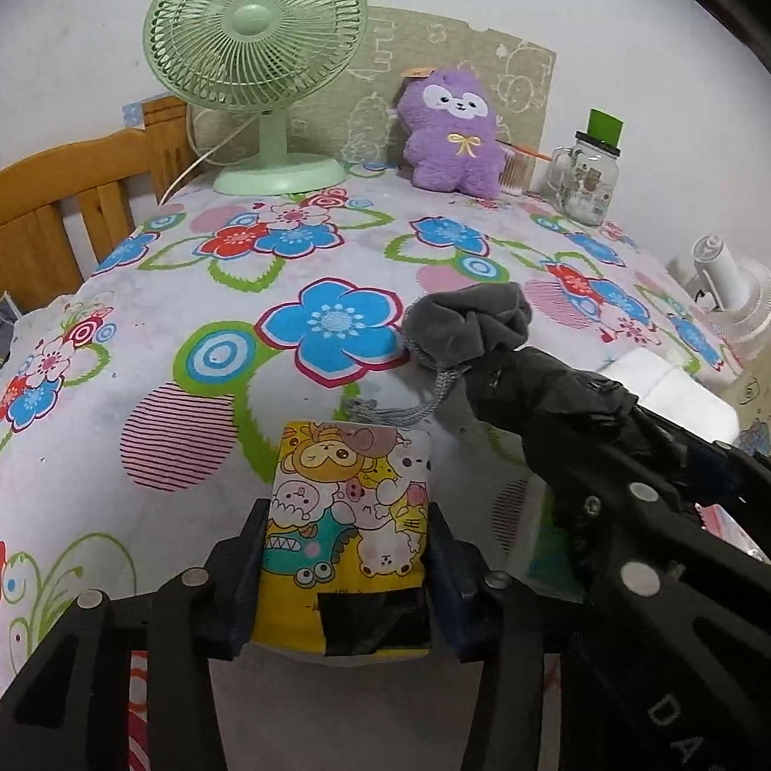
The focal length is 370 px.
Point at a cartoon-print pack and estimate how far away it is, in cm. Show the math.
Position in the image: (347, 523)
Edge pixels: (266, 530), (424, 548)
Size in pixels = √((424 - 266)² + (548 - 530)²) = 159 px
Real size ≈ 4.5 cm
Distance = focal length × real size / size in pixels = 370 × 4.5 / 159 = 10.5 cm
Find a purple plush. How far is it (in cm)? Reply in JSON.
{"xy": [452, 148], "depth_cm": 34.8}
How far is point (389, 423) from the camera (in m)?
0.16
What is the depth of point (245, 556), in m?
0.09
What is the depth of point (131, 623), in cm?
6.2
